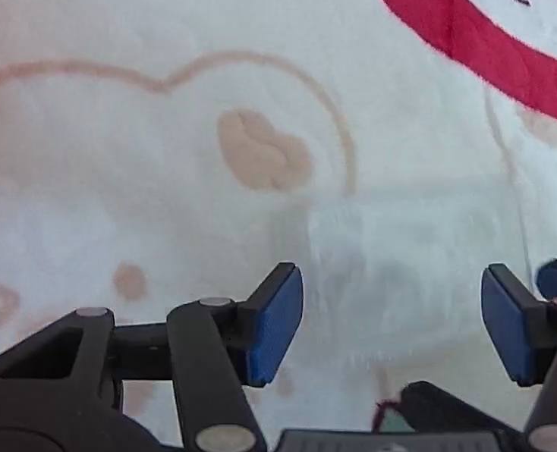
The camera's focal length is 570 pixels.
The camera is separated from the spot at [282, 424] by 7.5 in.
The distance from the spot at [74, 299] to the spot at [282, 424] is 3.2 in.
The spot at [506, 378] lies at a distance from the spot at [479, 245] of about 2.3 in.
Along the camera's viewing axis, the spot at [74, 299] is 7.0 in out.
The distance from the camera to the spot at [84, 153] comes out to 7.2 in.
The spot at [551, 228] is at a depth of 9.4 in.
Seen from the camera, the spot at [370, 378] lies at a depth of 8.0 in.
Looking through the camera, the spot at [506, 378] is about 8.7 in away.
